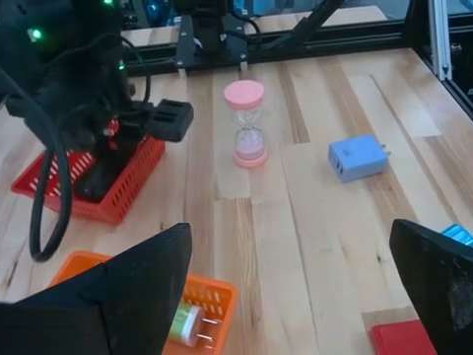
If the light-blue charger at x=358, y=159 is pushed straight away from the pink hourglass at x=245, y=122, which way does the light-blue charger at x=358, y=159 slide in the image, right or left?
right

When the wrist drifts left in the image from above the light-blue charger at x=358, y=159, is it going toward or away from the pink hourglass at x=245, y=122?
toward

